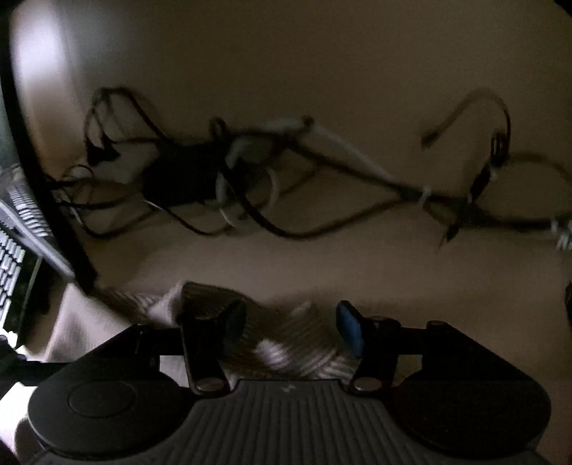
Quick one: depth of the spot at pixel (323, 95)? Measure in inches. 7.9 inches
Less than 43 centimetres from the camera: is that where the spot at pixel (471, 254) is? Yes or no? Yes
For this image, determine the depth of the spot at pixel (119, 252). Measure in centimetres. 23.5 centimetres
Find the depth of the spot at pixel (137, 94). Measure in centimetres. 24.8 centimetres
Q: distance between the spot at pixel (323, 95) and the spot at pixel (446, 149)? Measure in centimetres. 11.4 centimetres
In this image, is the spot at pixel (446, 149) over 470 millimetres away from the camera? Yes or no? No
